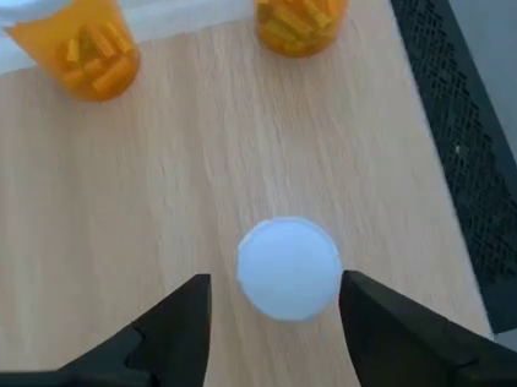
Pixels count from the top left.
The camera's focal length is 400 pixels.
Comparing closeness to the camera, which of these claims is accurate: the white cap at (289,268) is nearer or the bottle at (298,23) is nearer? Answer: The white cap is nearer
Would the white cap at (289,268) need a longer hook than the bottle at (298,23) to pull it in to the camera? Answer: No
